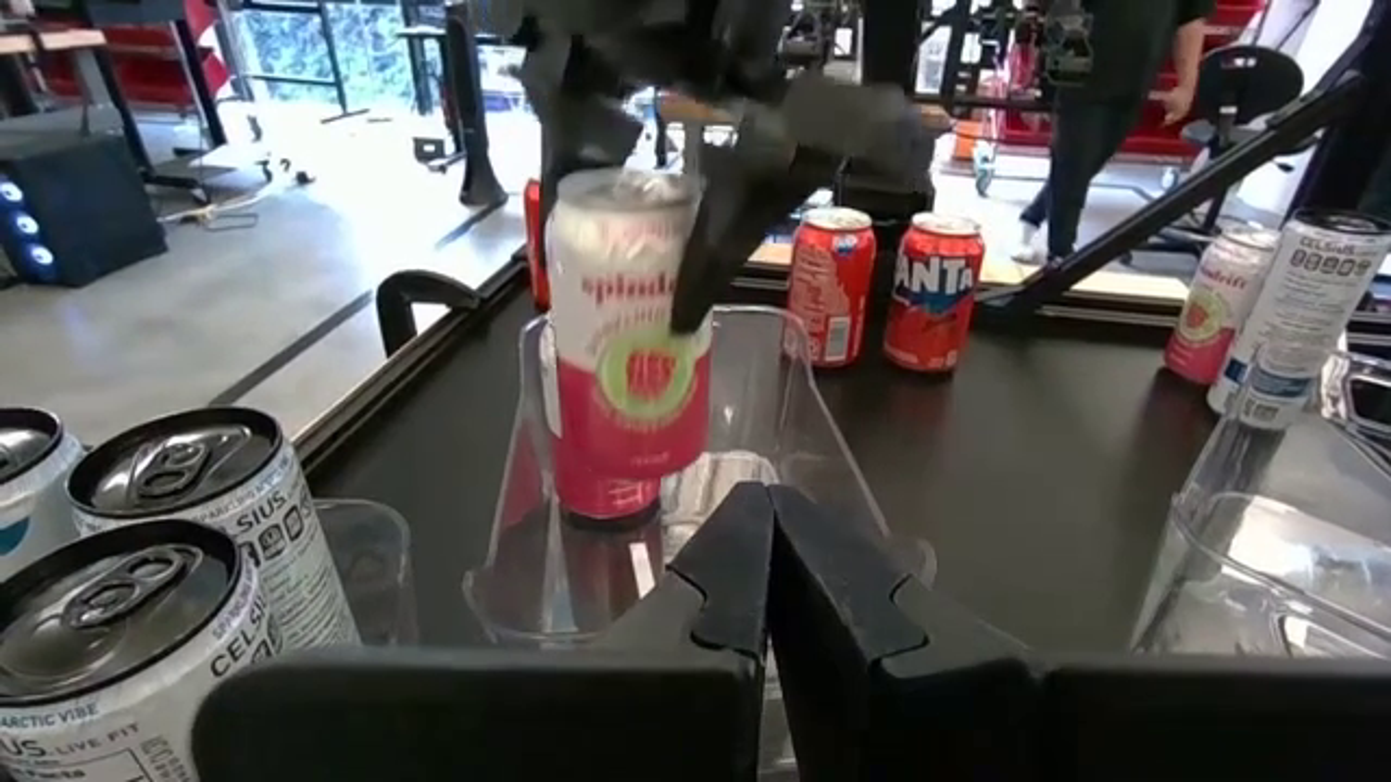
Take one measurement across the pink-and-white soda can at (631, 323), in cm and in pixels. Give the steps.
Real size ~ 13.0 cm
Opposite edges: (619, 170), (643, 475)
Size in pixels = sqrt((643 - 619)**2 + (475 - 170)**2) = 306 px
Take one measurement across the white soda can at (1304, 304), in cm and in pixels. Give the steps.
Real size ~ 15.9 cm
Opposite edges: (1245, 422), (1350, 213)
Size in pixels = sqrt((1350 - 1245)**2 + (422 - 213)**2) = 234 px
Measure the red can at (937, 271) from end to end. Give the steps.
Real size ~ 12.6 cm
Opposite edges: (916, 370), (949, 217)
Size in pixels = sqrt((949 - 916)**2 + (370 - 217)**2) = 157 px
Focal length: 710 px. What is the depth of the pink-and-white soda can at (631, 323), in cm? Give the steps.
Depth = focal length * real size / size in pixels = 710 * 13.0 / 306 = 30.2 cm
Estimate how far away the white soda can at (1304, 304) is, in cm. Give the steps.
Depth = focal length * real size / size in pixels = 710 * 15.9 / 234 = 48.2 cm
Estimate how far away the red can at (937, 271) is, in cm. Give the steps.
Depth = focal length * real size / size in pixels = 710 * 12.6 / 157 = 57.0 cm
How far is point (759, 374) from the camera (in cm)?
46.6
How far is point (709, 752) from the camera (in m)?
0.035
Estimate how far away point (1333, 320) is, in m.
0.486
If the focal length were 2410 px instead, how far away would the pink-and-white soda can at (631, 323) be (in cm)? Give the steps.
Depth = focal length * real size / size in pixels = 2410 * 13.0 / 306 = 102.4 cm
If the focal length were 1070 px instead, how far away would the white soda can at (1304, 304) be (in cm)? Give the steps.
Depth = focal length * real size / size in pixels = 1070 * 15.9 / 234 = 72.7 cm
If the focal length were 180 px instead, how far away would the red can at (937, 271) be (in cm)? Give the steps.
Depth = focal length * real size / size in pixels = 180 * 12.6 / 157 = 14.4 cm
